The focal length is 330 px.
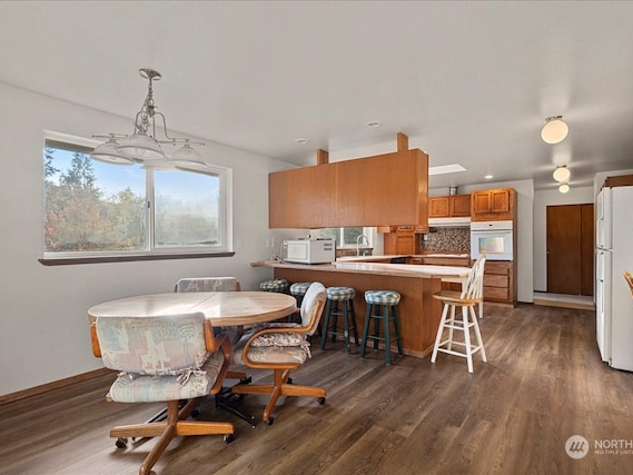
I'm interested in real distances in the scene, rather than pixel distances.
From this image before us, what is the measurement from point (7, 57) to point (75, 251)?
154 cm

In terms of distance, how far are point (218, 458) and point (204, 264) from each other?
239 cm

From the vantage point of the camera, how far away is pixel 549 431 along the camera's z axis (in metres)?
2.03

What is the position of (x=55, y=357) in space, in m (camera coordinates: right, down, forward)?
(-2.14, 0.98, 2.78)

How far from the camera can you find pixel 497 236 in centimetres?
584

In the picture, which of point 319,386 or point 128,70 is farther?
point 319,386

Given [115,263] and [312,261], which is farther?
[312,261]

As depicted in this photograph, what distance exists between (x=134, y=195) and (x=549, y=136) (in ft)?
12.8

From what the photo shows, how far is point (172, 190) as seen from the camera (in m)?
3.76

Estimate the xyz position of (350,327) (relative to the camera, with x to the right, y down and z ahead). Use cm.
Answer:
(42, 108, 397)

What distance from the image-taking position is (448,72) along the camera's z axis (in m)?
2.22

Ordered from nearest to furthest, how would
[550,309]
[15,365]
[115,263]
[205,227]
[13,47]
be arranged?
[13,47]
[15,365]
[115,263]
[205,227]
[550,309]

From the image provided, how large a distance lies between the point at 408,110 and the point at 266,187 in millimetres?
2395

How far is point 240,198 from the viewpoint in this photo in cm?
436

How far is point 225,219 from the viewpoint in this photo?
4.26 metres

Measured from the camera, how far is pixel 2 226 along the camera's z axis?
2533 millimetres

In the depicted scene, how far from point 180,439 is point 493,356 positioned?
300cm

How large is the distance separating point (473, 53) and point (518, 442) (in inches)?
92.2

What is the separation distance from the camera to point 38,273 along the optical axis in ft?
8.86

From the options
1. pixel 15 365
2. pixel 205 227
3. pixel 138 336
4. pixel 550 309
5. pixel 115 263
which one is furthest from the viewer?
pixel 550 309

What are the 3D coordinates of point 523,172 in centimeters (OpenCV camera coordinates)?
(349, -109, 547)

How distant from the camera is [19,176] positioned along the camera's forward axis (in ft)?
8.60

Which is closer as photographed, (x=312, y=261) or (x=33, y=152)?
(x=33, y=152)
